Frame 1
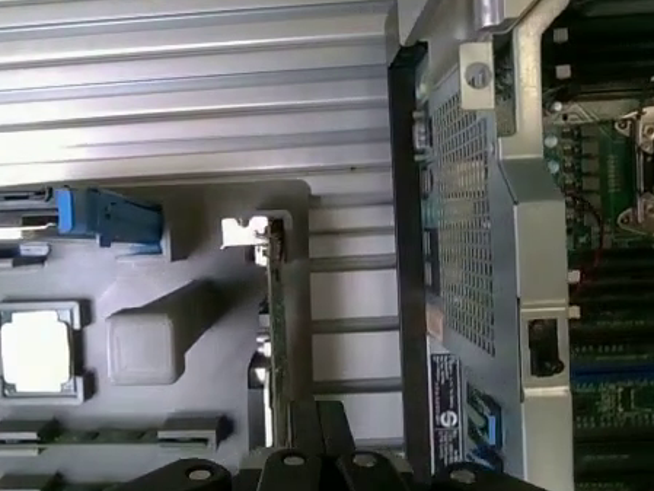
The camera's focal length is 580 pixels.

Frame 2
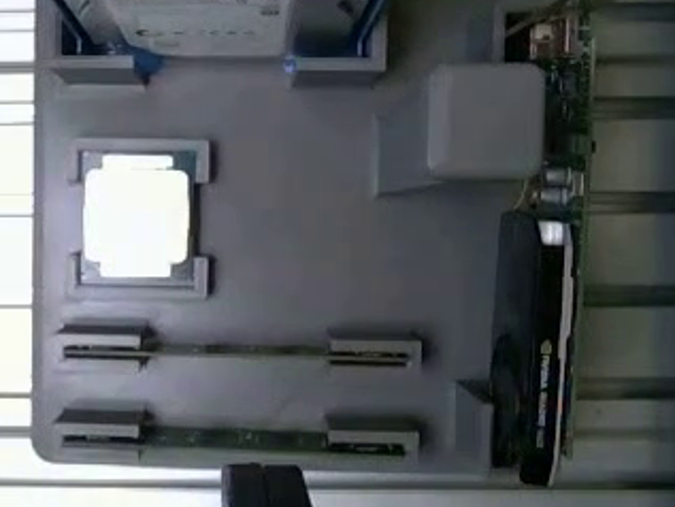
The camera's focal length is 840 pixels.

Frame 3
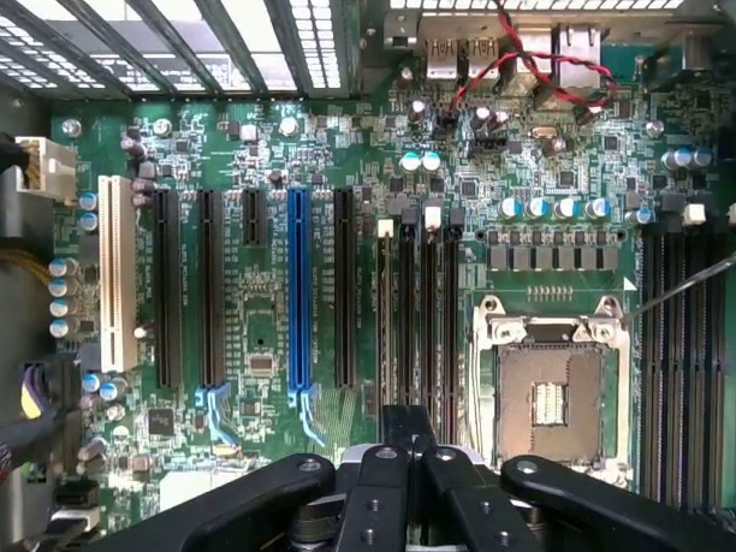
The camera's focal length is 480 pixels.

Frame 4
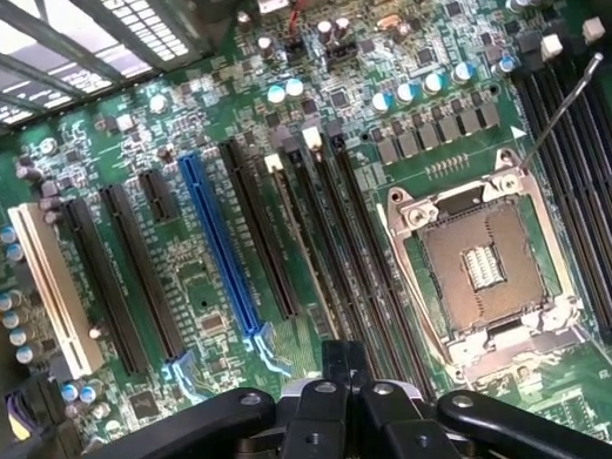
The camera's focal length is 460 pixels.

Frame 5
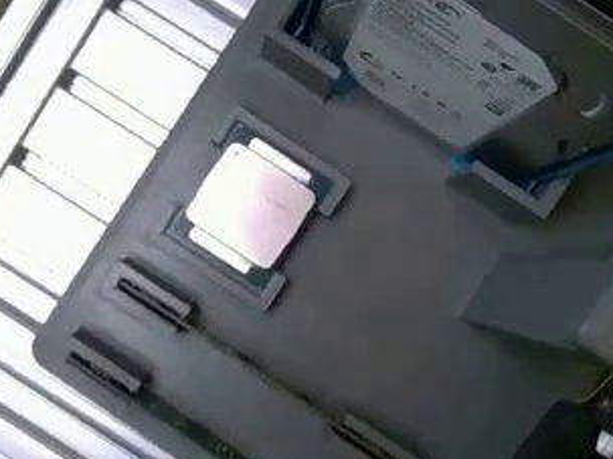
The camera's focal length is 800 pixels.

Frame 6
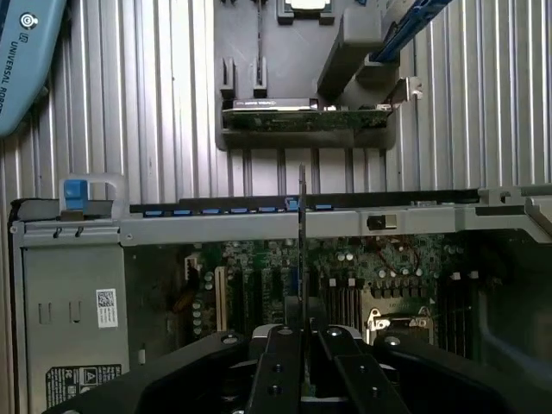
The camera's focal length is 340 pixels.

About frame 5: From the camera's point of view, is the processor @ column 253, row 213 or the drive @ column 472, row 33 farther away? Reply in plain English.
The processor, I'd say.
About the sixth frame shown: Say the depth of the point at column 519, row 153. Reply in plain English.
Depth: 40.1cm.
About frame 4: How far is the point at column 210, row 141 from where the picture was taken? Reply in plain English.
Roughly 22.6cm.
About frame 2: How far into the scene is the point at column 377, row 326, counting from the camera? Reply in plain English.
35.6cm or so.
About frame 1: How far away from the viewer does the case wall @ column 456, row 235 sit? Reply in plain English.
Looks like 27.6cm.
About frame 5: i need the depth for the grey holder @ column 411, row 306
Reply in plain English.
Approximately 34.1cm.
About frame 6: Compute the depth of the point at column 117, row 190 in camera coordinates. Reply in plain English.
25.4cm from the camera.
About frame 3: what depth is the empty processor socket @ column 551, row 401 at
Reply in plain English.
Roughly 22.1cm from the viewpoint.
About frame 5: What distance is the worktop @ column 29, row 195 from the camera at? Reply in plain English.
Maybe 33.8cm.
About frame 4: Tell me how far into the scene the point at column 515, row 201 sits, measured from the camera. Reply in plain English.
22.1cm.
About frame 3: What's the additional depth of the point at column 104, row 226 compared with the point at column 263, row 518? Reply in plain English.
The gap is 11.4cm.
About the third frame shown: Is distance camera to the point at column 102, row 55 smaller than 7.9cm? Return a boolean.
false
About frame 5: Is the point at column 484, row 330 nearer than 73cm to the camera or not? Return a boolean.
true
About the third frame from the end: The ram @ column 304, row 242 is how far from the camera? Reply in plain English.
About 22.6cm from the camera.
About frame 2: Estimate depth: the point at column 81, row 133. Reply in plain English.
Around 33.9cm.
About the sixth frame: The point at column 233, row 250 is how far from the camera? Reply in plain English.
37.6cm from the camera.
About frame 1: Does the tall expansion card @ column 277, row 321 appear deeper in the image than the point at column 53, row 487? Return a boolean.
false
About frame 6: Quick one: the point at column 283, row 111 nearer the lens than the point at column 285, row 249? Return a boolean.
true
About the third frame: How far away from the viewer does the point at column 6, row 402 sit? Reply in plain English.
Looks like 19.7cm.
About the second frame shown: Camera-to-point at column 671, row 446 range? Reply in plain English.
Estimated at 38.0cm.
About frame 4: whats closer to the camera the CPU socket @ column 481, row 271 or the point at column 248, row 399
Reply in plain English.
The point at column 248, row 399 is nearer.
